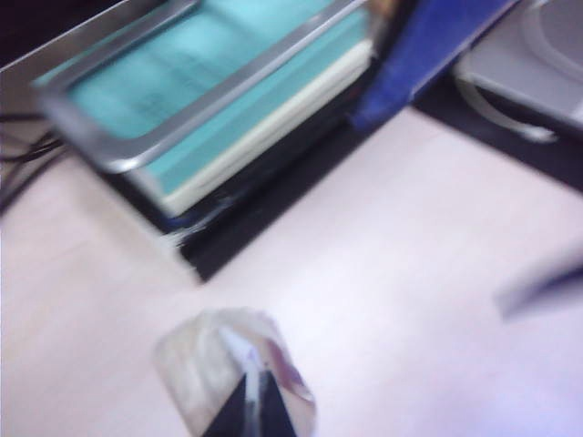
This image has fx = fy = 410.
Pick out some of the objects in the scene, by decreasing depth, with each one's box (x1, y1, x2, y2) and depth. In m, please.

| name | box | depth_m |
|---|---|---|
| white cable | [455, 52, 557, 143] | 0.445 |
| gray electronic device | [458, 0, 583, 133] | 0.442 |
| black cable | [0, 131, 60, 162] | 0.436 |
| black cable | [0, 139, 63, 163] | 0.434 |
| black cable | [0, 149, 66, 217] | 0.418 |
| black cable | [0, 113, 45, 123] | 0.408 |
| gray metal tray | [40, 0, 366, 174] | 0.304 |

